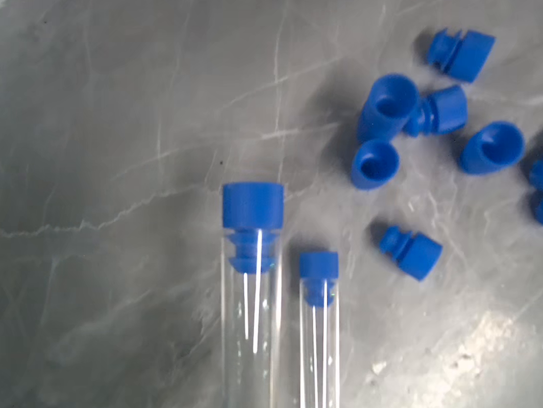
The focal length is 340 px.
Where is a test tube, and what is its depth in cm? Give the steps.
Pixel: (318, 264)
Edge pixels: (300, 394), (339, 393)
Span in the image = √((339 - 300)² + (394 - 393)²) = 39 px
Real span ≈ 1.6 cm
Distance = focal length · real span / span in the image = 340 · 1.6 / 39 = 13.9 cm
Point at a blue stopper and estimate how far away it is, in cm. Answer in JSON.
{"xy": [494, 149], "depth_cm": 12.7}
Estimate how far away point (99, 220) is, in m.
0.15
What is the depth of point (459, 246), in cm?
13.9
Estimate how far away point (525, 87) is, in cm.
13.7
